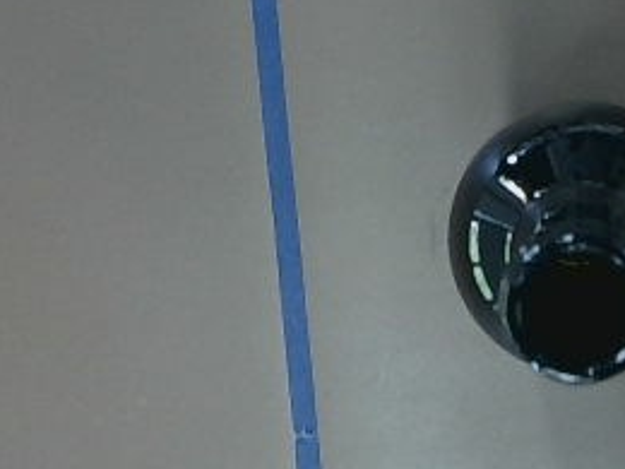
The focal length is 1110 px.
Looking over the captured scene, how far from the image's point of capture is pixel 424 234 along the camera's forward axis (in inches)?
17.55

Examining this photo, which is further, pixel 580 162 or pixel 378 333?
pixel 378 333

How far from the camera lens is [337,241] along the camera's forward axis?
1.491 ft

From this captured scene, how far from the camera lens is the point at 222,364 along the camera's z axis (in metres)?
0.470

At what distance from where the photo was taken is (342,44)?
0.446 m

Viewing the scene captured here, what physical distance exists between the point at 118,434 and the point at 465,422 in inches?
5.61

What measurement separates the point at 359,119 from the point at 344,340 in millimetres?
89

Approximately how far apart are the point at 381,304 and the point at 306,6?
0.124 m

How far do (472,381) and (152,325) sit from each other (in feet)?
0.435

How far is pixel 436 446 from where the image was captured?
453 millimetres

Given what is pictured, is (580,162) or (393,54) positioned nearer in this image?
(580,162)

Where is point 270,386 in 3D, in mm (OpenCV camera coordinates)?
(-16, 61, 467)

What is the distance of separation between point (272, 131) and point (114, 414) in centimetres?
13.4

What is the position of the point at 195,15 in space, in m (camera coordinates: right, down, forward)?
(-0.047, -0.089, 0.459)

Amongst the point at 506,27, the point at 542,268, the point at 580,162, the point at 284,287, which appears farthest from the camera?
the point at 284,287

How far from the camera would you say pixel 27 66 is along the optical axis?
0.477 meters

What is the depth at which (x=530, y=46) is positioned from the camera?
429 mm

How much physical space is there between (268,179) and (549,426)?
15.0 centimetres

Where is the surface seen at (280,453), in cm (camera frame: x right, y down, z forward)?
(-1.2, 8.8, 46.8)

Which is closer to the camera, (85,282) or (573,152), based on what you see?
(573,152)

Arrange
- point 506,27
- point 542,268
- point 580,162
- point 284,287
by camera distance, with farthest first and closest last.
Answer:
1. point 284,287
2. point 506,27
3. point 580,162
4. point 542,268

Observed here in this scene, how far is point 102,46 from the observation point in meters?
0.469

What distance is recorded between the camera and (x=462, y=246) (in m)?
0.294
